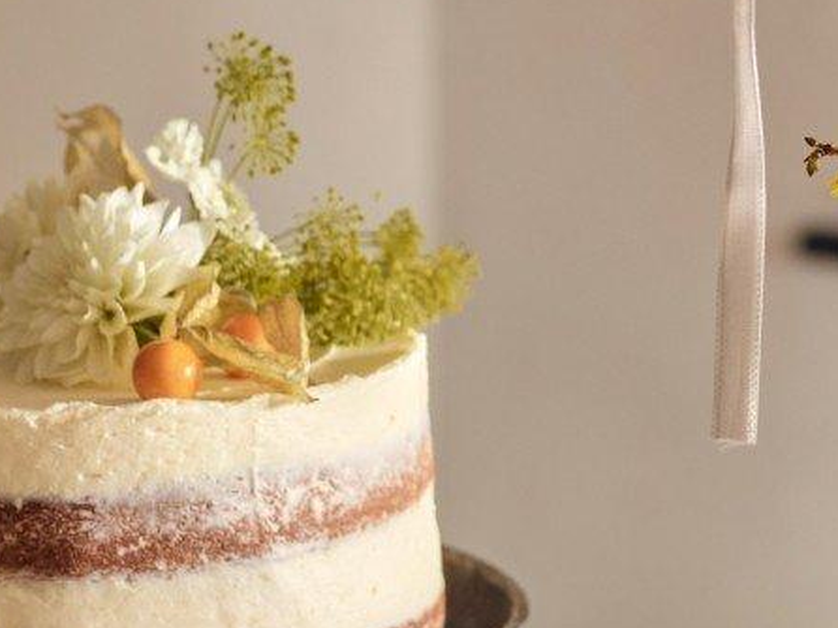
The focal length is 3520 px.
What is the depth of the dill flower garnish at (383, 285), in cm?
127.2
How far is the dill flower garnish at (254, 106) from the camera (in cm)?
129.0
